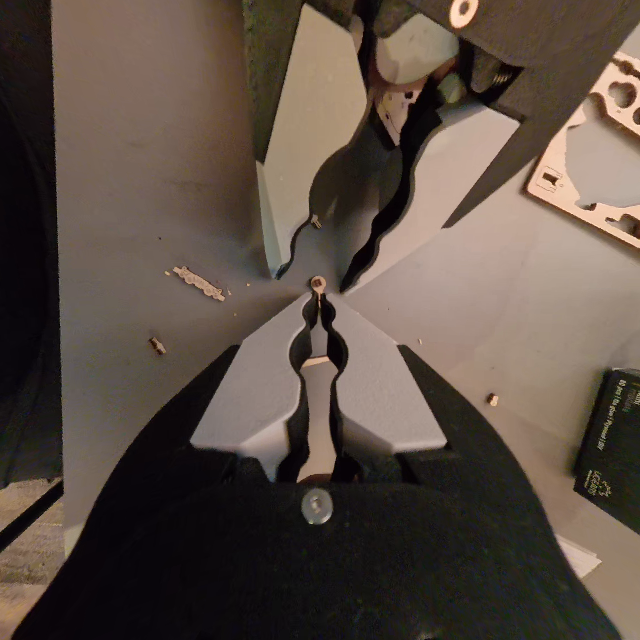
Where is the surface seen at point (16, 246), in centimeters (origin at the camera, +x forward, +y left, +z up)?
(14.7, 16.6, 4.0)

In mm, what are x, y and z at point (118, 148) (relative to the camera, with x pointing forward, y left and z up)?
(144, 108, 92)

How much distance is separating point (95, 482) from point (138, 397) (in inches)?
2.64

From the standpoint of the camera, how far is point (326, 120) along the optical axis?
8.4 centimetres

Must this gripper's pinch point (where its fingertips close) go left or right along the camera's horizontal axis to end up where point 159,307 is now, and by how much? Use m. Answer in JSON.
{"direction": "left", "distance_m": 0.096}

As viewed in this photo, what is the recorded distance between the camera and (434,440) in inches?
2.56

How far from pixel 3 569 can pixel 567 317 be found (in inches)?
68.32

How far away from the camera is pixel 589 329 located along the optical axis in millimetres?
181

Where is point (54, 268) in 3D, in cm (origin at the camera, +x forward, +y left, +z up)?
(15.8, 15.7, 3.1)

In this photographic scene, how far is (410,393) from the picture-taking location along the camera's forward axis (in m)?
0.08

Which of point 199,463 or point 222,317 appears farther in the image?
point 222,317

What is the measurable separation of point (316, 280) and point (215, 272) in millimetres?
60

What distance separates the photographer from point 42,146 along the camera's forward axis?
0.15 metres

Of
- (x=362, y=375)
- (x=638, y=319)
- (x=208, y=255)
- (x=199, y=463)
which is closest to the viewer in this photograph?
(x=199, y=463)

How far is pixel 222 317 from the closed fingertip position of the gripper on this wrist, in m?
0.06

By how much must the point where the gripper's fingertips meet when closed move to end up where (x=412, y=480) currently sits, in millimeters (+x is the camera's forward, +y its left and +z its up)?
(-94, -20, -50)

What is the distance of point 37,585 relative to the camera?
968 mm

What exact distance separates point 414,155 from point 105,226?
16.3cm

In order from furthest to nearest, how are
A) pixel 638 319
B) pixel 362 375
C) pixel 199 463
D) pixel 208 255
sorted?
1. pixel 638 319
2. pixel 208 255
3. pixel 362 375
4. pixel 199 463

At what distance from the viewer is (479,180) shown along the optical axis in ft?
0.32

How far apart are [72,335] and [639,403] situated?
346 mm

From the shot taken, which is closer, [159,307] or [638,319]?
[159,307]

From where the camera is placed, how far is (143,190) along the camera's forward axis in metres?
0.15

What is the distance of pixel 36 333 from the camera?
0.16 metres

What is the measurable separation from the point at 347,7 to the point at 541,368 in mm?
217

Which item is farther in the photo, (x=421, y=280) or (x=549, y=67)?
(x=421, y=280)

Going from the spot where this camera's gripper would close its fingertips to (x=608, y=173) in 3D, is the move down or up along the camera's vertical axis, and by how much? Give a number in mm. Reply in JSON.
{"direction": "up", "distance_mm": 74}
